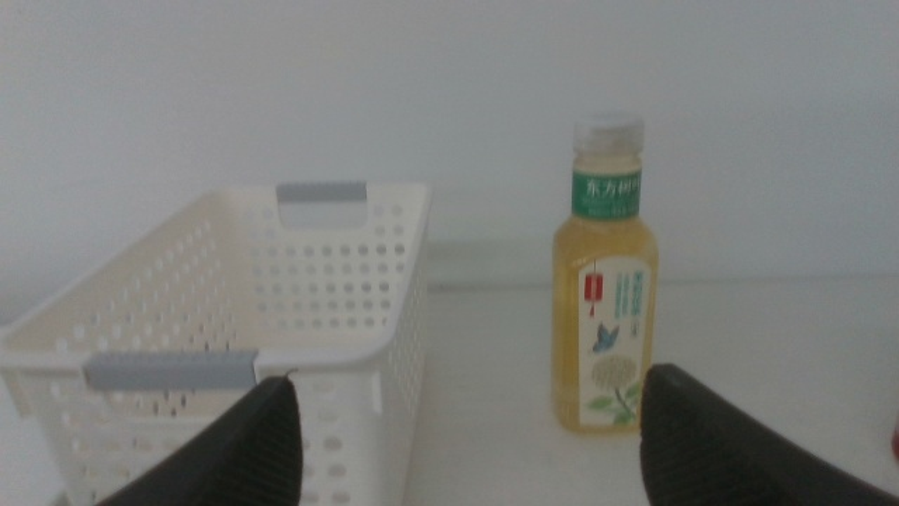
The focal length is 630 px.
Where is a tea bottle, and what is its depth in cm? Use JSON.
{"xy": [606, 281], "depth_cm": 37.6}
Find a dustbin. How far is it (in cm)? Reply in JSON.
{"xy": [225, 338], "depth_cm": 52.1}
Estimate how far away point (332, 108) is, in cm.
58.4
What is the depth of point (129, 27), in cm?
55.7
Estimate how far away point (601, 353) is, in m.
0.398
